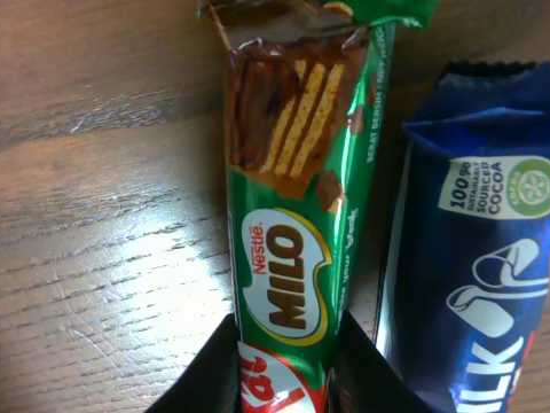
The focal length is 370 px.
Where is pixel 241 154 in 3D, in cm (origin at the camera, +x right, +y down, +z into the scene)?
(-0.6, -0.9, 6.2)

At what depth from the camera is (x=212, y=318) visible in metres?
0.101

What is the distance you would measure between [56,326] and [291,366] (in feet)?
0.229

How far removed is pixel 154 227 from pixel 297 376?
4.7cm

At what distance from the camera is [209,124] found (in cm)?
8.1

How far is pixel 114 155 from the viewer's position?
3.30 inches

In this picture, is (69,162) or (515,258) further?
(69,162)

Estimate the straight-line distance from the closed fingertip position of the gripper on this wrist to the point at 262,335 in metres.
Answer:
0.024

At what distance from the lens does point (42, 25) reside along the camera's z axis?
2.91 inches

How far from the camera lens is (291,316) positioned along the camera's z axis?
70 mm

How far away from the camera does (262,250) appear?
6.6 cm

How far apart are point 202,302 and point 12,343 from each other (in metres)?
0.057

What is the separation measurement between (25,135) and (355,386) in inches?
3.34

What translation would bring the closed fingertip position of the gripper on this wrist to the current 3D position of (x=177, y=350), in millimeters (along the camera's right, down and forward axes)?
(-29, 6, 10)

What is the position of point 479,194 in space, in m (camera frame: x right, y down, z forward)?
(0.033, -0.002, 0.059)

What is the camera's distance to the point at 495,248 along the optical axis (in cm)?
6.1

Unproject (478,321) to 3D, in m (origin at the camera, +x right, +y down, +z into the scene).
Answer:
(0.037, 0.021, 0.067)

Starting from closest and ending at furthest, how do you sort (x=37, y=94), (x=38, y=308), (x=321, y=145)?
(x=321, y=145), (x=37, y=94), (x=38, y=308)

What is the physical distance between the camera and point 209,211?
89mm

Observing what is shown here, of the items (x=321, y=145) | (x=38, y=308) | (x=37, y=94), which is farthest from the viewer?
(x=38, y=308)

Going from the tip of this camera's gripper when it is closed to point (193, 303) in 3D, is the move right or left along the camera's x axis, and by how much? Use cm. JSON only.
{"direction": "left", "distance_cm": 2.3}

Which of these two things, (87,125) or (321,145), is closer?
(321,145)

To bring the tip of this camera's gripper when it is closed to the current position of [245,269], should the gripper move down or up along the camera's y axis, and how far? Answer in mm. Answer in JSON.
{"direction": "up", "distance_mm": 23}

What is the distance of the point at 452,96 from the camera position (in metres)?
0.059

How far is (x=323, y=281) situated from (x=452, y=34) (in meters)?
0.055

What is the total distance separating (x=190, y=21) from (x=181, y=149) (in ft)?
0.086

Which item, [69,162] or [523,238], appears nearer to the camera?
[523,238]
